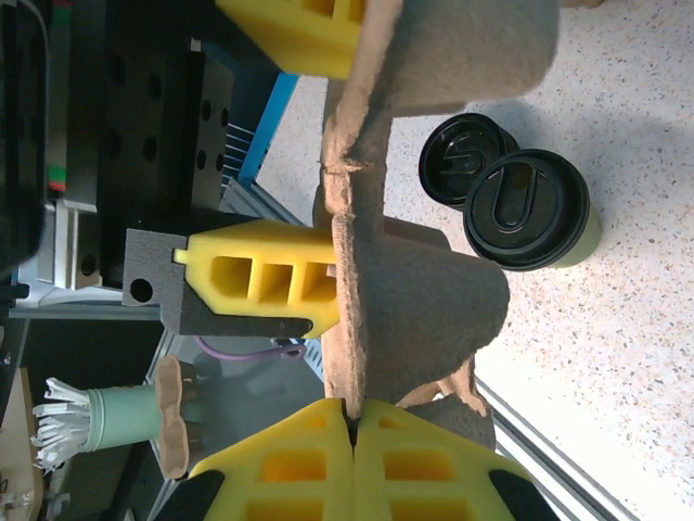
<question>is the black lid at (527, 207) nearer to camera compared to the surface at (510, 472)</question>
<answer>No</answer>
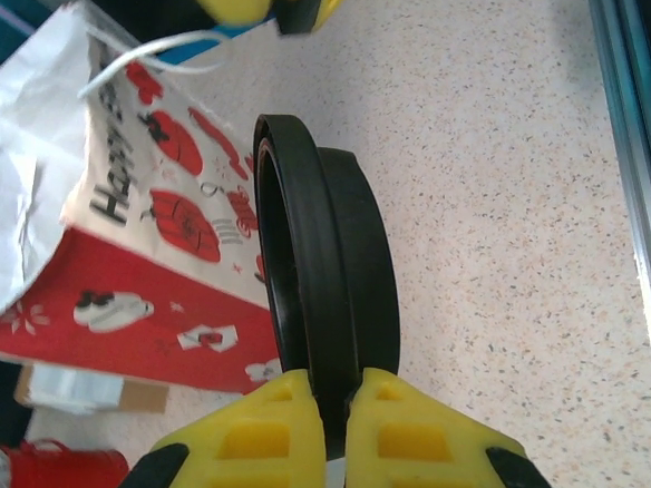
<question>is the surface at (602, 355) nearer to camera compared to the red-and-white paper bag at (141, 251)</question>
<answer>No</answer>
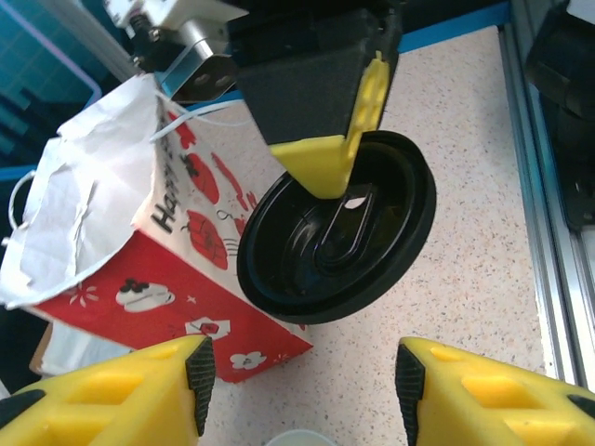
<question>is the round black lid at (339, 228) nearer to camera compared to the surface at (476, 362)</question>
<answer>No</answer>
